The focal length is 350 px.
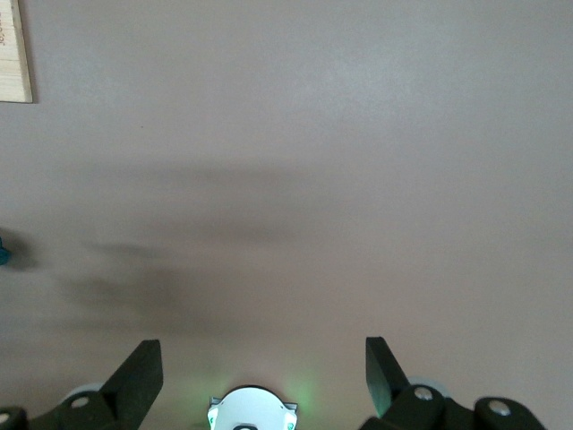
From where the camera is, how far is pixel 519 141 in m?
0.570

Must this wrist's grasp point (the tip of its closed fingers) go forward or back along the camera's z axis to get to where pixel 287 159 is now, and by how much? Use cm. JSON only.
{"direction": "forward", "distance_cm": 42.9}

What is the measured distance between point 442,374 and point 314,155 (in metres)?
0.514

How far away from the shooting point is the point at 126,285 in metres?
0.669

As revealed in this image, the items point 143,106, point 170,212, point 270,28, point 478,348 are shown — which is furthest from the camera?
point 478,348

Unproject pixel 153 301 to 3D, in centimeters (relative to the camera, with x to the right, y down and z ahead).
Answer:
(-26.5, 16.7, 67.7)

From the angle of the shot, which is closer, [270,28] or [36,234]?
[270,28]

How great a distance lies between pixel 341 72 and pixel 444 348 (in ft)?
1.825

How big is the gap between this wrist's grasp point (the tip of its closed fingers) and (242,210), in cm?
46.7

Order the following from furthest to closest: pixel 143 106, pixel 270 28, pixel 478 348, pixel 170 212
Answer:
1. pixel 478 348
2. pixel 170 212
3. pixel 143 106
4. pixel 270 28

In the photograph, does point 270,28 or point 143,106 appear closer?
point 270,28

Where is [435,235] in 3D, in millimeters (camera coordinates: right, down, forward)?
(263, 34, 619)

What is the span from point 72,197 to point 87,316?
0.246 m

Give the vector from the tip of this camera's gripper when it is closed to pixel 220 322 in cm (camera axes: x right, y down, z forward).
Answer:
(-12.3, 14.9, 51.9)

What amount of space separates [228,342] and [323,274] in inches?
9.48

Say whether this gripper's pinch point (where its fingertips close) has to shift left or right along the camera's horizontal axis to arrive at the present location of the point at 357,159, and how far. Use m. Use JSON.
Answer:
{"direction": "right", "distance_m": 0.128}

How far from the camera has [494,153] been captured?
1.894 feet

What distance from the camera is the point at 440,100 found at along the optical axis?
21.98 inches

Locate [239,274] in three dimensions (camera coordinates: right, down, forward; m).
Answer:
(-0.093, 0.109, 0.654)

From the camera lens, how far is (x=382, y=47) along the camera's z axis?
540 millimetres

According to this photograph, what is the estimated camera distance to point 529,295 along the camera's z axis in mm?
642

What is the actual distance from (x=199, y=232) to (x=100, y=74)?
0.309 meters

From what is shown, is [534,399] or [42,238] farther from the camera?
[534,399]

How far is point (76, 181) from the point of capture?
61.7cm

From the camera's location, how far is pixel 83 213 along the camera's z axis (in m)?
0.633

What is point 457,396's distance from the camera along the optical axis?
70.9 cm

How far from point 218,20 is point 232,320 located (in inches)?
20.90
